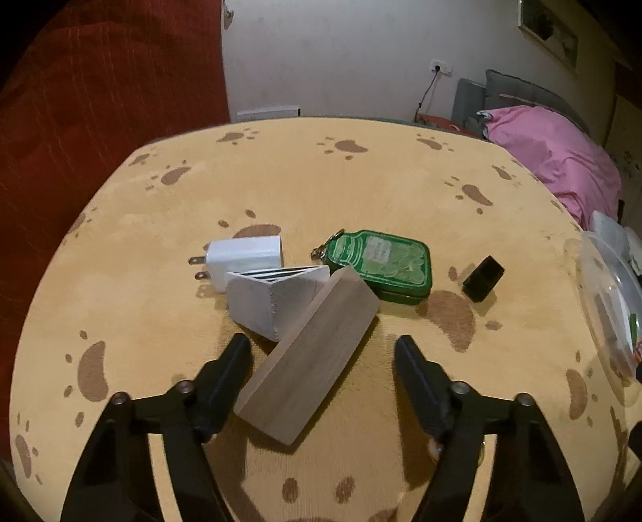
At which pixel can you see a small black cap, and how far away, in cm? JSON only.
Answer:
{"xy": [484, 278], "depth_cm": 13.6}

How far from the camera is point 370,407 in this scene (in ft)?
0.36

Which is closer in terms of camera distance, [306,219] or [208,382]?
[208,382]

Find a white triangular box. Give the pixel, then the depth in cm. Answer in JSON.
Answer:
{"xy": [269, 299], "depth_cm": 10.9}

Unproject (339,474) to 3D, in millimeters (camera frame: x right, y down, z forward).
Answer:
(8, 94, 87)

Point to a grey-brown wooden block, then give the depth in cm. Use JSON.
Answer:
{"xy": [309, 357], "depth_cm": 10.2}

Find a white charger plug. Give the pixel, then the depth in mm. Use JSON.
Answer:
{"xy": [243, 257], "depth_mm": 128}

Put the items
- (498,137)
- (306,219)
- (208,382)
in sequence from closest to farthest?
(208,382) < (306,219) < (498,137)

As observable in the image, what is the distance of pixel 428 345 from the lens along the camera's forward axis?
13.0 cm

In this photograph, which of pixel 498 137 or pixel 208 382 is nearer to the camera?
pixel 208 382

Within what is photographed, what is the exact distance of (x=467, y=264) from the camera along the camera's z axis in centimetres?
17.1

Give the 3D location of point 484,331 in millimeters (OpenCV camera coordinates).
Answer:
(107, 39, 135)

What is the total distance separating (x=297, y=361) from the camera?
99 millimetres

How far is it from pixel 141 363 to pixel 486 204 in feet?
1.13

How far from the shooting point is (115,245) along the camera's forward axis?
6.80 inches

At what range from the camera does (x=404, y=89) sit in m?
1.23

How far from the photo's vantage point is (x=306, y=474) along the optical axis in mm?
87

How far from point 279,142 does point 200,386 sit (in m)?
0.30

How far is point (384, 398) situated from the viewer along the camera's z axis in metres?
0.11

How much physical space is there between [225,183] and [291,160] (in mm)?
78

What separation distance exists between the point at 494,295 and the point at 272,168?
24.0cm

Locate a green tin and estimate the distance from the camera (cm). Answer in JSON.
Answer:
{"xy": [385, 263], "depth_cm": 14.2}
